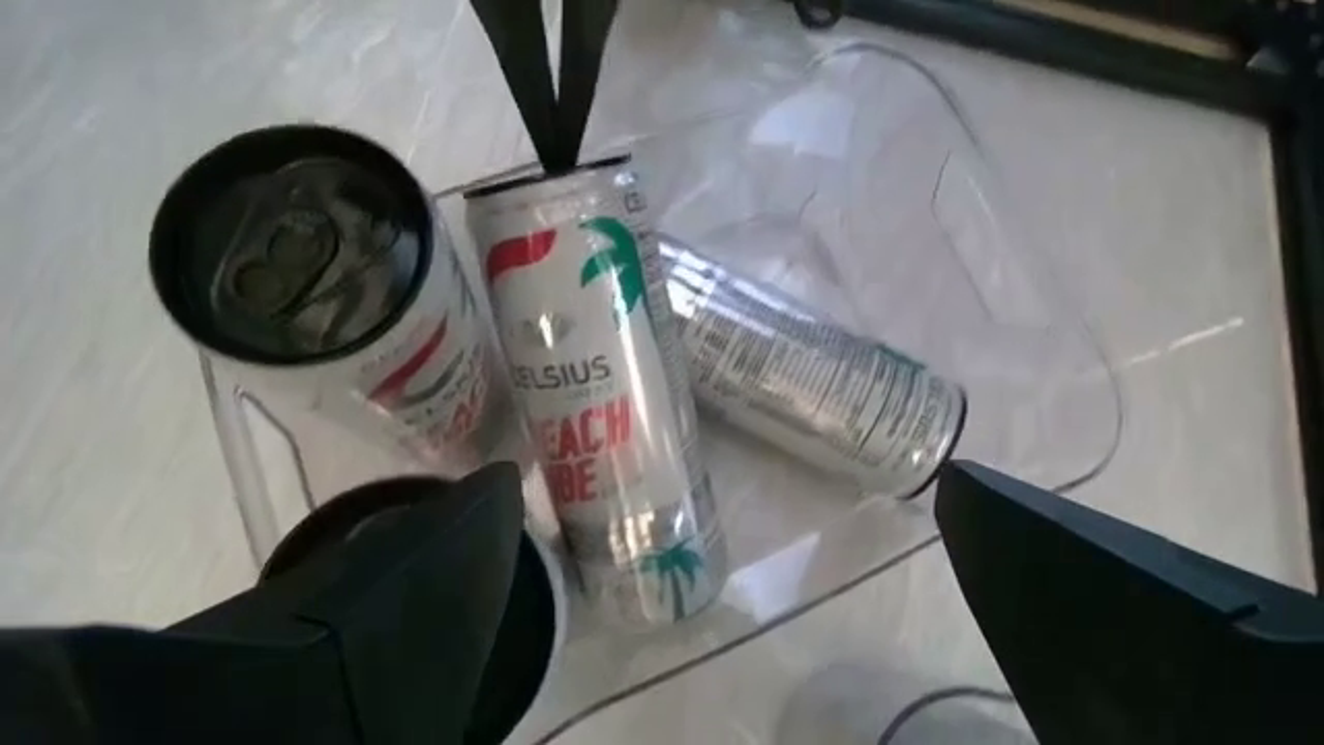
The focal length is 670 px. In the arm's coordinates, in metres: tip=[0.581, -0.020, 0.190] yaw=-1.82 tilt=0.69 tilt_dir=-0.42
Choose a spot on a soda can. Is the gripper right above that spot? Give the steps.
Soda can: at (559, 226)
Spot straight below the gripper: (650, 542)
Gap right in the picture: about -0.034 m
Gap up in the picture: about 0.085 m
Picture right, in the arm's axes = (cos(yaw), sin(yaw)) = (cos(-1.82), sin(-1.82)) = (-0.247, -0.969)
Picture up, in the arm's axes = (-sin(yaw), cos(yaw)) = (0.969, -0.247)
Move = gap right * picture right + gap up * picture up = -0.034 * (-0.247, -0.969) + 0.085 * (0.969, -0.247) = (0.091, 0.012) m
Goal = tip + move = (0.581, -0.020) + (0.091, 0.012) = (0.672, -0.008) m
Distance to move = sqrt(0.091^2 + 0.012^2) = 0.092 m
Lined up (within 0.02 m)? 0.092 >= 0.02, so no
